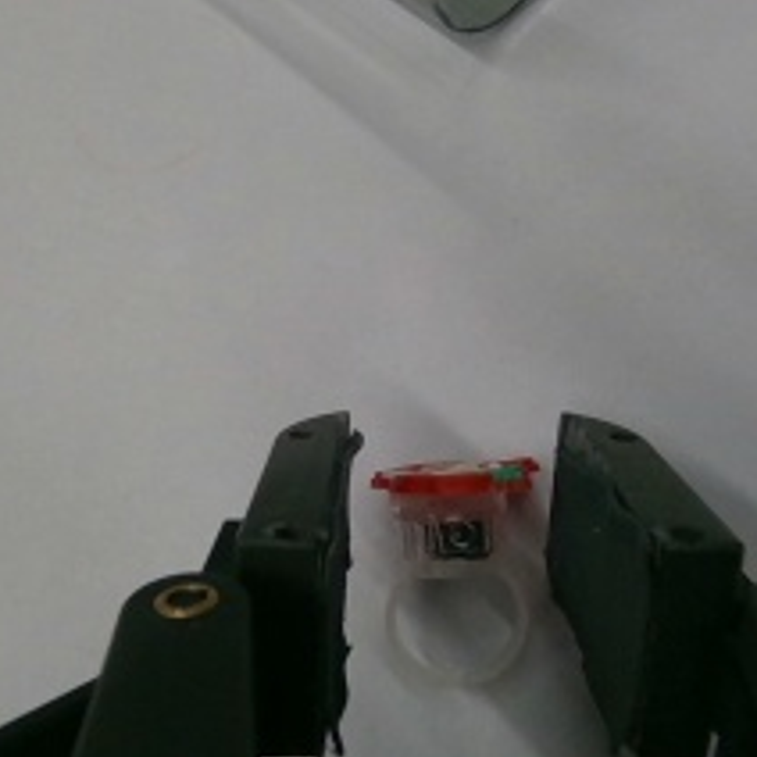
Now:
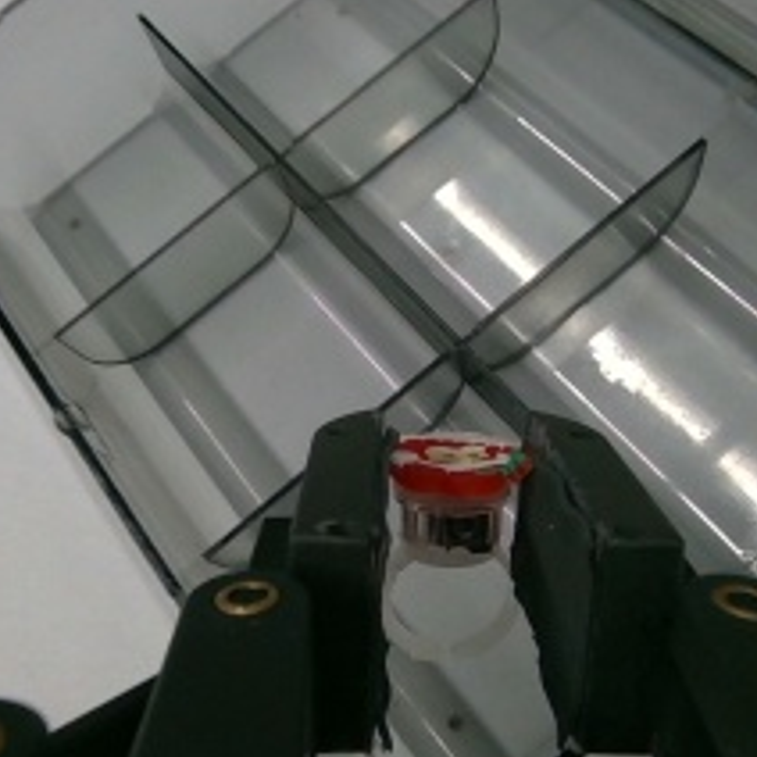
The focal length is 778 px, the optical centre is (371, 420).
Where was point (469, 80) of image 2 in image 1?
out of view
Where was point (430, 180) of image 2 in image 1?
out of view
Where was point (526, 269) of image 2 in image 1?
out of view
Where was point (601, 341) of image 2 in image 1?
out of view
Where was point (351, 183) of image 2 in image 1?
out of view
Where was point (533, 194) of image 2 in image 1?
out of view
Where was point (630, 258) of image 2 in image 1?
out of view
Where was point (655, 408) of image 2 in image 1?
out of view
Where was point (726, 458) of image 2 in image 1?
out of view
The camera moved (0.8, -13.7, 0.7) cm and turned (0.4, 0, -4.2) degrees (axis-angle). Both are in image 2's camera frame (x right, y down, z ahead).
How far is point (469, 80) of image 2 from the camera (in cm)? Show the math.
Same point in image 1: out of view, so can't triangulate
Depth ≈ 18.0 cm
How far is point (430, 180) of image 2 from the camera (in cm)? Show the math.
Same point in image 1: out of view, so can't triangulate
Depth ≈ 17.6 cm
